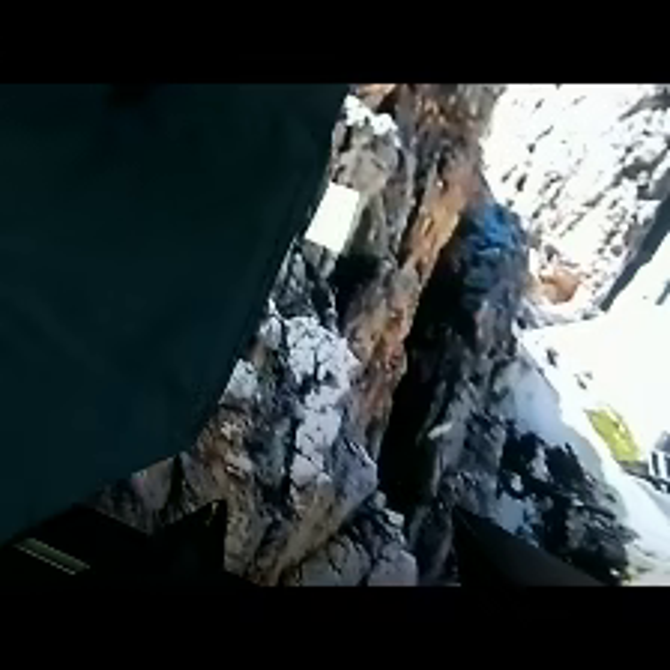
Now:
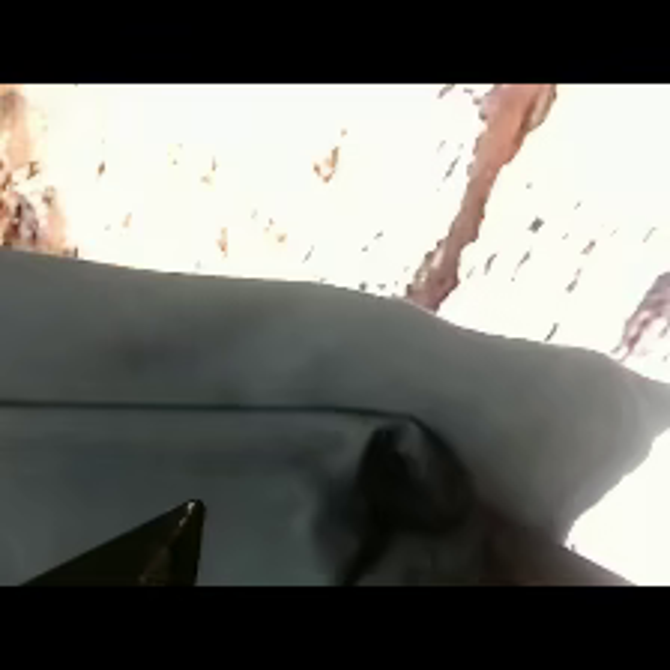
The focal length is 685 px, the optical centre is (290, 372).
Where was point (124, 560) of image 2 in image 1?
on the gripper
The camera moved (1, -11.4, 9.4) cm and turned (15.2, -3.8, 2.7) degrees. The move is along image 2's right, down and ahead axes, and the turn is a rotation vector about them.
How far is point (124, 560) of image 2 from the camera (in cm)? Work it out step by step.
Match in image 1: it moves with the camera, so can't triangulate
Depth by eye: about 14.9 cm
